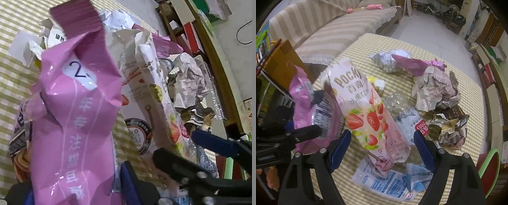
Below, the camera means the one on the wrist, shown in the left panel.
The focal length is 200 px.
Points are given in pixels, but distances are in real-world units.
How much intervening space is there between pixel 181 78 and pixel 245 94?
1582mm

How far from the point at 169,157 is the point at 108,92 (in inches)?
3.42

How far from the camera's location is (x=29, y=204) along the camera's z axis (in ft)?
0.230

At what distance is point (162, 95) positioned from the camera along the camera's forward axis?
0.487 ft

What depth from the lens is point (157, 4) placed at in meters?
2.156

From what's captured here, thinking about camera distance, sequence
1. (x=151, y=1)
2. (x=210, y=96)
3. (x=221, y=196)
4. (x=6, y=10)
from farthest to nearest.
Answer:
(x=151, y=1) → (x=210, y=96) → (x=6, y=10) → (x=221, y=196)

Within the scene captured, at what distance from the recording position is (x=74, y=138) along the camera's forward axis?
3.41 inches

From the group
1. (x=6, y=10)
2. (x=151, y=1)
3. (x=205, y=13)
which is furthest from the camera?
(x=151, y=1)

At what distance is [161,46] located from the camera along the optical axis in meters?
0.248

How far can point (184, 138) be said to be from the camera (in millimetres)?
210

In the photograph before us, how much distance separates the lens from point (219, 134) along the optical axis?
1236mm

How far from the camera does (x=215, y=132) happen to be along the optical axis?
126.1cm

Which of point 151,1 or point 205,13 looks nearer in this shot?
point 205,13

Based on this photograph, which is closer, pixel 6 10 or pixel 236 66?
pixel 6 10

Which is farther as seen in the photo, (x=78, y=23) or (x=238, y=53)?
(x=238, y=53)

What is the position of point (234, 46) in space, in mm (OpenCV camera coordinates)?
(1075, -538, 1625)

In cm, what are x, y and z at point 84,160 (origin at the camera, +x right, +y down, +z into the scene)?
(-2.0, 2.9, 9.2)

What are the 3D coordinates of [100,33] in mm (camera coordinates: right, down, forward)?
(-10, -31, 83)

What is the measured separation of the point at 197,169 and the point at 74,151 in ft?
0.313

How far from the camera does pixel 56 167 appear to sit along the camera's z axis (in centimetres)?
8.2

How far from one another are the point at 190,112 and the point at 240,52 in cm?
172.6

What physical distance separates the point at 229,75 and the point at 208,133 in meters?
1.417
